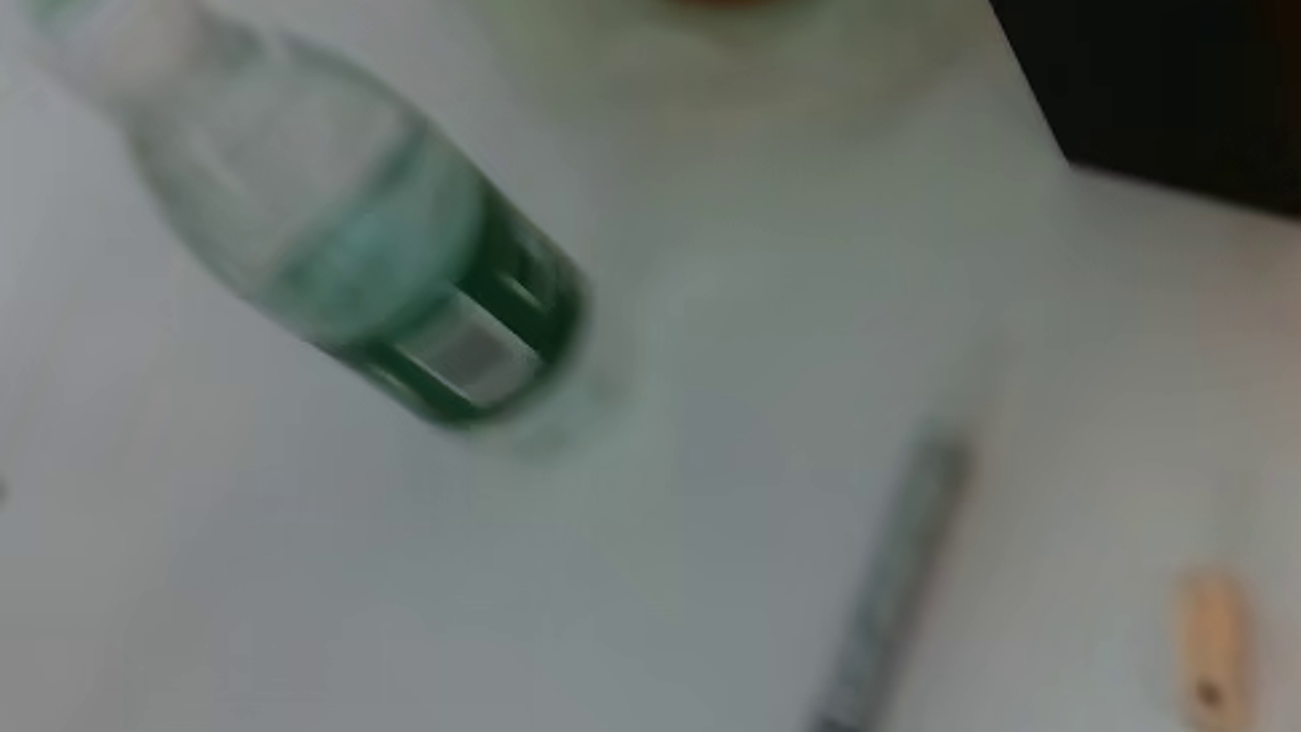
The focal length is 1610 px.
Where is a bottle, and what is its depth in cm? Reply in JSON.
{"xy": [311, 188], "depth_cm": 35.6}
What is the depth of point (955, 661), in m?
0.37
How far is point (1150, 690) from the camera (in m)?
0.35
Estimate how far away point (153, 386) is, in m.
0.52
